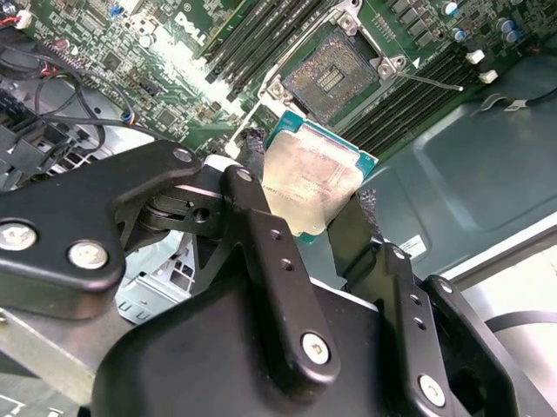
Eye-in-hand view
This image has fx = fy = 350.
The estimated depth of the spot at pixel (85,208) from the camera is 6.9 cm.
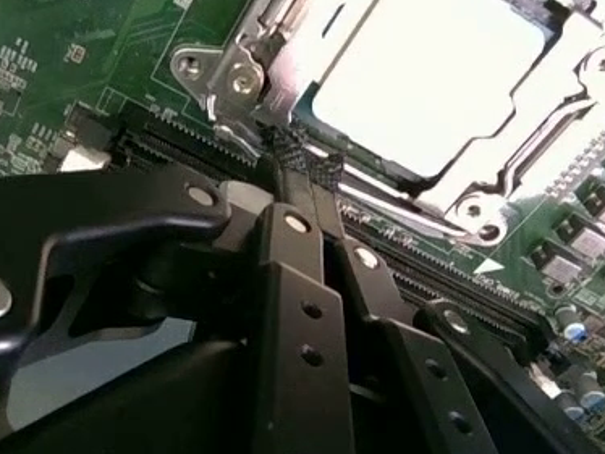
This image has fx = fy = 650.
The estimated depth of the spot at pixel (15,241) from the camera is 7.9 cm.
